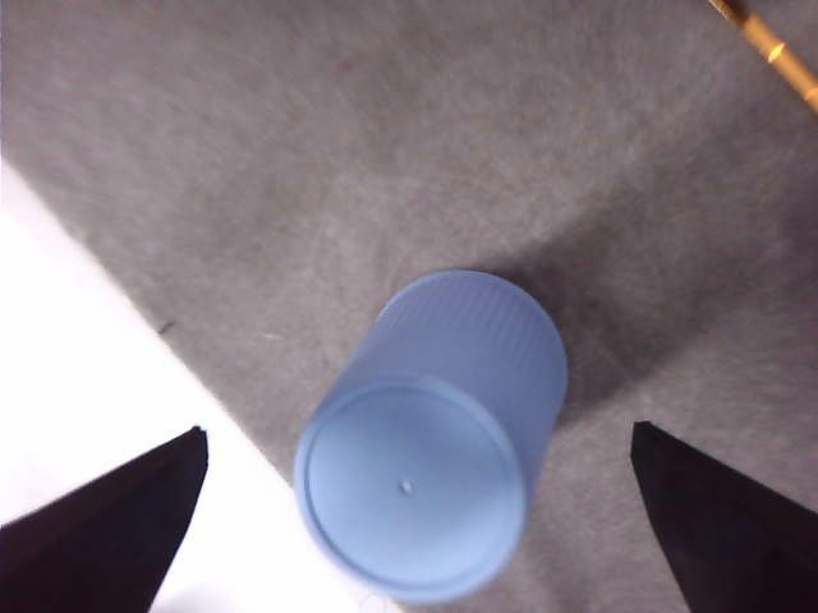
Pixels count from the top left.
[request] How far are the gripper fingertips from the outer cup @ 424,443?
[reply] Looks like 5 millimeters.
